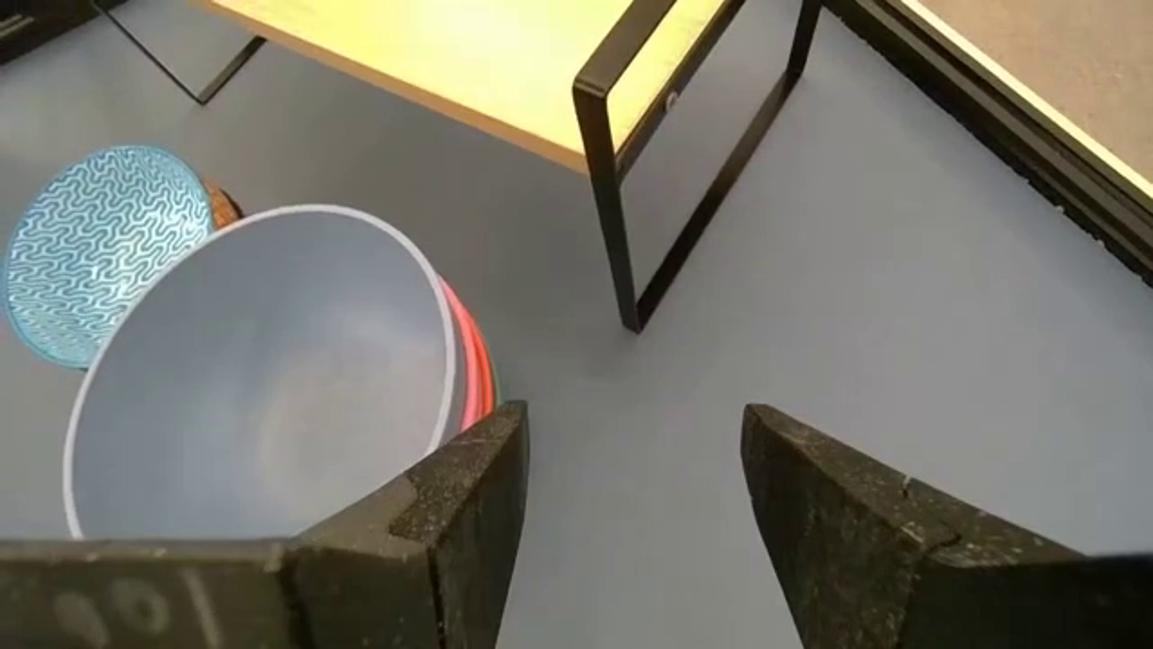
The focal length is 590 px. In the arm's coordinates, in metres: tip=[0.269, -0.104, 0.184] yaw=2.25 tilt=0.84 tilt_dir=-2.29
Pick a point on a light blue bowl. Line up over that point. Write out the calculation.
Light blue bowl: pixel (118, 217)
Going straight down, the gripper lands at: (681, 547)
Offset right in the image ≈ -0.269 m
Offset up in the image ≈ 0.152 m
Image right, in the arm's axes = (cos(yaw), sin(yaw)) = (cos(2.25), sin(2.25)) = (-0.628, 0.778)
Image up, in the arm's axes = (-sin(yaw), cos(yaw)) = (-0.778, -0.628)
Move = offset right × image right + offset up × image up = -0.269 × (-0.628, 0.778) + 0.152 × (-0.778, -0.628) = (0.051, -0.305) m
New position = tip + move = (0.269, -0.104) + (0.051, -0.305) = (0.320, -0.409) m
Distance to move = √(0.051² + (-0.305)²) = 0.309 m
Lined up to begin with (within 0.02 m)? 0.309 ≥ 0.02, so no
